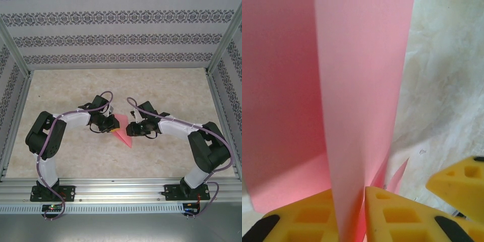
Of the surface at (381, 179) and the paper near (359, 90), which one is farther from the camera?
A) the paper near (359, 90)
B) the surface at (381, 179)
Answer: B
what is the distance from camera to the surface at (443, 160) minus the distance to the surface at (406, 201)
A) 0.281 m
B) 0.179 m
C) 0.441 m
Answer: B
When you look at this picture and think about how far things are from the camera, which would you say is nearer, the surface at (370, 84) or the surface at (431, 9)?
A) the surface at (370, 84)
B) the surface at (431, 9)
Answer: A
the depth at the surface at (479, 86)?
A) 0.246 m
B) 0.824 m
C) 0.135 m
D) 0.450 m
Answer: A
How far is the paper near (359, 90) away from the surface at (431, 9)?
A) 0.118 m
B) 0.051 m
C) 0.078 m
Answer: C
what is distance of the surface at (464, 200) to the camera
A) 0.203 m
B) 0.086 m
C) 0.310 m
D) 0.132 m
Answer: D
